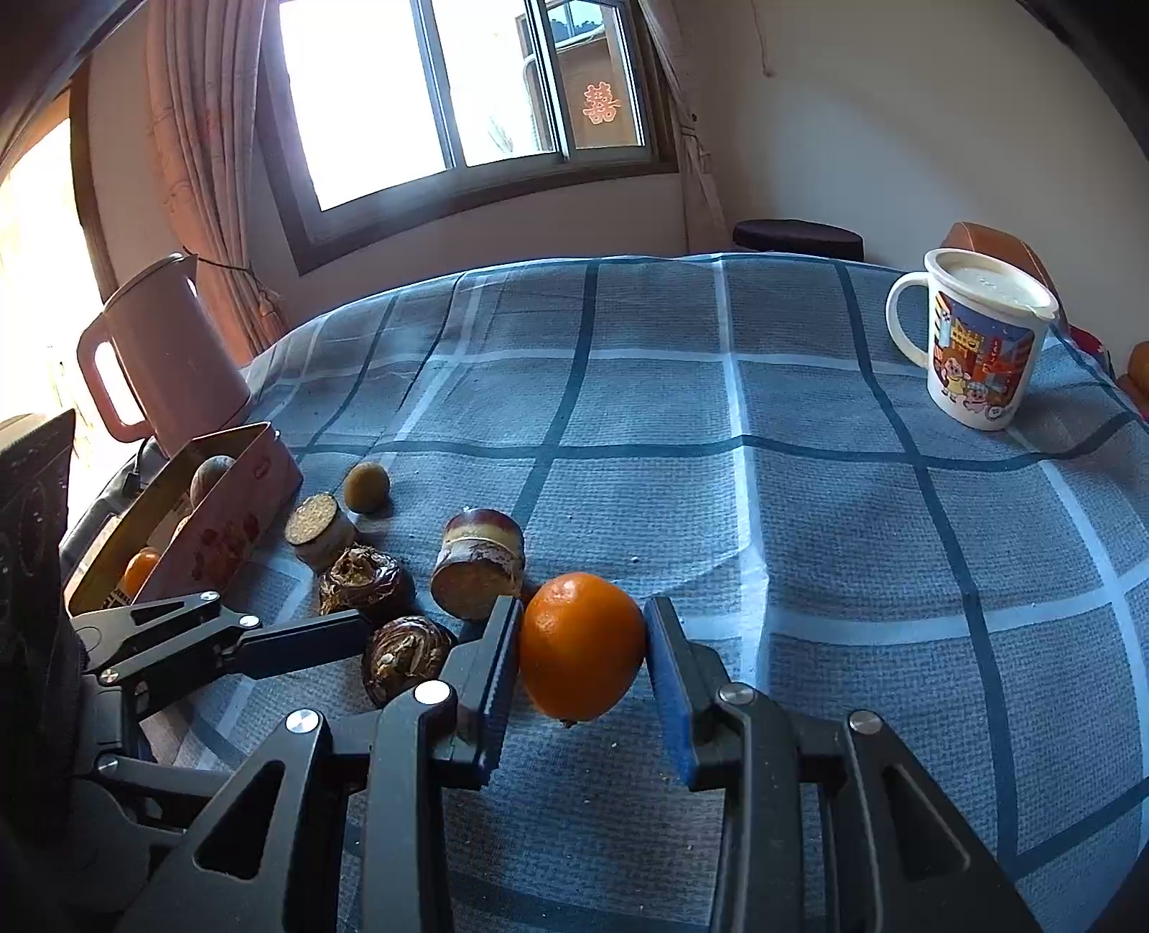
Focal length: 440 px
Horizontal direction for moving the box at column 221, row 532 to the orange at column 584, row 633? (left/right)
[1] right
[2] left
1
With fingers that open to 0.016 meters, is the orange at column 584, row 633 too wide for the gripper to close around it?
[1] Yes
[2] No
1
which direction in depth does the orange at column 584, row 633 travel to get to the box at column 221, row 532: farther from the camera or closer to it?
[1] farther
[2] closer
1
